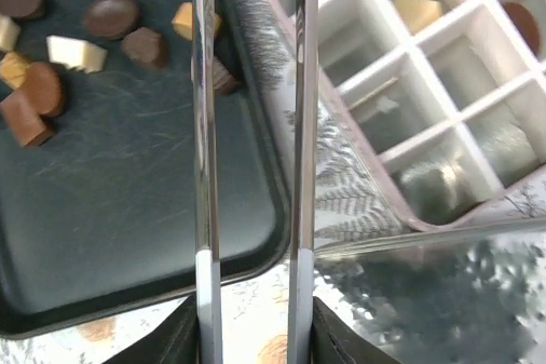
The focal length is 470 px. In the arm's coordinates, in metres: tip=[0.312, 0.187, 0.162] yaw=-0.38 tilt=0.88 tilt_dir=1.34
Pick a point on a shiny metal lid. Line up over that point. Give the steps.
Shiny metal lid: pixel (487, 302)
Going straight down, the gripper lands at: (303, 275)
Error right in the picture ≈ 0.112 m
Error up in the picture ≈ -0.016 m
Picture right, in the arm's axes = (cos(yaw), sin(yaw)) = (cos(-0.38), sin(-0.38)) = (0.929, -0.371)
Picture up, in the arm's axes = (-sin(yaw), cos(yaw)) = (0.371, 0.929)
Move = error right × picture right + error up × picture up = 0.112 × (0.929, -0.371) + (-0.016) × (0.371, 0.929) = (0.098, -0.056) m
Goal = tip + move = (0.312, 0.187) + (0.098, -0.056) = (0.410, 0.131) m
Length of the move = √(0.098² + (-0.056)²) = 0.113 m
Already lined up (within 0.02 m)? 0.113 ≥ 0.02, so no
